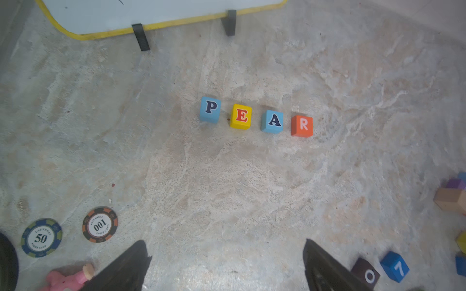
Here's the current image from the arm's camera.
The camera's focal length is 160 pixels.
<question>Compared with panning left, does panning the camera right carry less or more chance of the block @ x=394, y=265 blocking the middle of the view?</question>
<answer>more</answer>
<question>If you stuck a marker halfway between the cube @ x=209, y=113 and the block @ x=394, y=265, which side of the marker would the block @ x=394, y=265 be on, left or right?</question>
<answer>right</answer>
